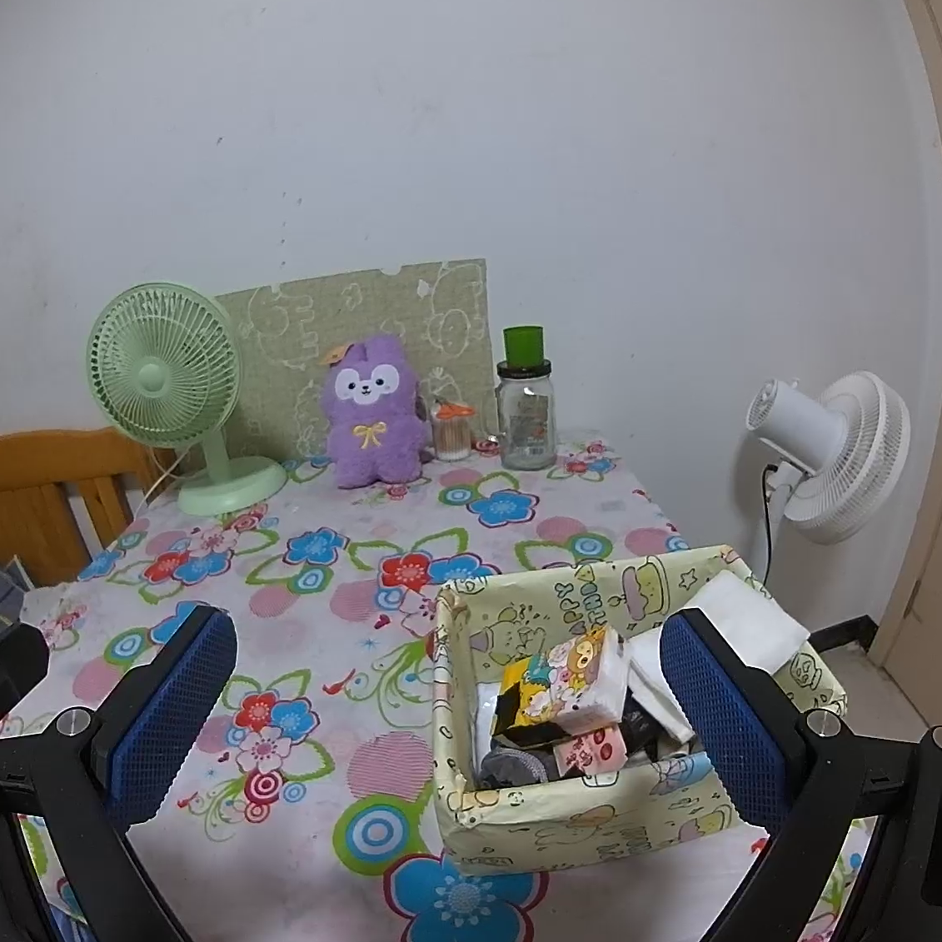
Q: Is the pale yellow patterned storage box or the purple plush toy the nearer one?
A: pale yellow patterned storage box
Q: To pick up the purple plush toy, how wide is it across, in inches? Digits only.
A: 5.0
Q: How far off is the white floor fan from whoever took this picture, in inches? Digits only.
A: 24.6
